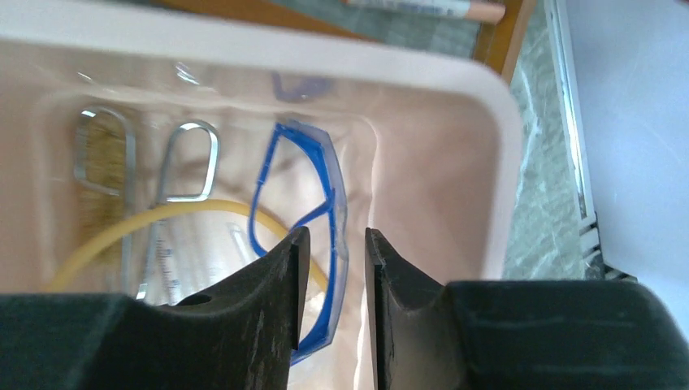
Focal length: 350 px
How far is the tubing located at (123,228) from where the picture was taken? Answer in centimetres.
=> Maybe 19.0cm.
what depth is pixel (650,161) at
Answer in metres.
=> Somewhere near 0.329m.
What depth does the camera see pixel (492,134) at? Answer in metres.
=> It's about 0.133m away.
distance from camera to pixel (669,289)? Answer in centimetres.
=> Close to 36.5cm.
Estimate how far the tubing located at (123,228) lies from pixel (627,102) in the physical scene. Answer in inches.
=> Looks like 16.5in.
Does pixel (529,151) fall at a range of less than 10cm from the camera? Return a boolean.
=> False
